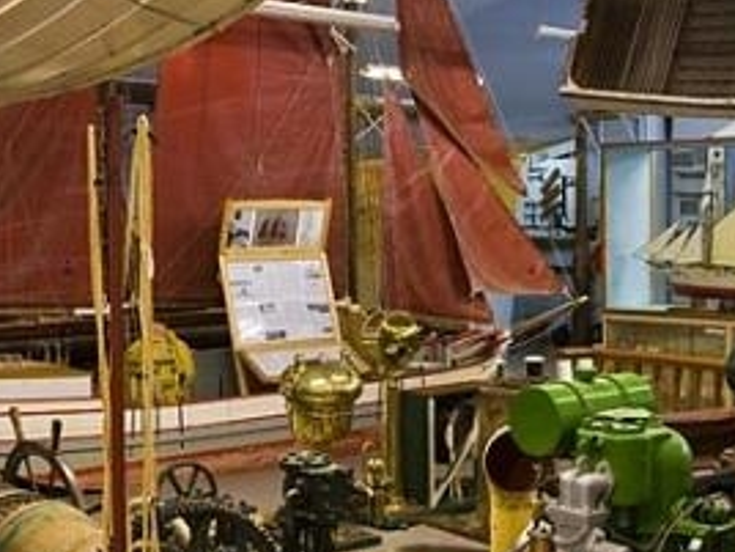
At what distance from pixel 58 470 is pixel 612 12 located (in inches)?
158

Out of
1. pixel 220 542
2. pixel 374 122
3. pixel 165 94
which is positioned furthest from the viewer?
pixel 374 122

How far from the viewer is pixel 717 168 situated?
31.7 ft

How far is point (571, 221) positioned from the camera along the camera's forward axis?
14.9 metres

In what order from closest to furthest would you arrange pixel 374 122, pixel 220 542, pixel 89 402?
1. pixel 220 542
2. pixel 89 402
3. pixel 374 122

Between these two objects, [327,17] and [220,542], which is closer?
[220,542]

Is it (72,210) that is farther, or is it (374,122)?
(374,122)

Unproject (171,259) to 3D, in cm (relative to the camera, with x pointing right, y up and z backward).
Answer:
(-138, 12, -900)

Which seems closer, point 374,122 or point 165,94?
point 165,94

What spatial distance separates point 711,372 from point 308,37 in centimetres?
435

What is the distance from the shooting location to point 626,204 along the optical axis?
10853 mm

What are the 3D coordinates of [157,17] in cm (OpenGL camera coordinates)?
(-23, 28, -140)

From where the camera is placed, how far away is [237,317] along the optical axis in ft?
28.6

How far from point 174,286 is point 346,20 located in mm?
2278

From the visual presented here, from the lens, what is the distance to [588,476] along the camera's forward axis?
11.0ft

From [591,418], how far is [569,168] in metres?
12.3

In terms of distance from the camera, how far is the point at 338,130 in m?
9.86

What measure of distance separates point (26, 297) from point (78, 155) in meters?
1.01

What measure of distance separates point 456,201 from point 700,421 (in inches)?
163

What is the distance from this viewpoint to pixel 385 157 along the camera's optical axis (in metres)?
9.83

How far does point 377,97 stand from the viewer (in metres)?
14.4

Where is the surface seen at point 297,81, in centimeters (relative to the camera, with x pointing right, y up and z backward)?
(-52, 147, -960)

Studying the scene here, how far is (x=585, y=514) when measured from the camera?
132 inches
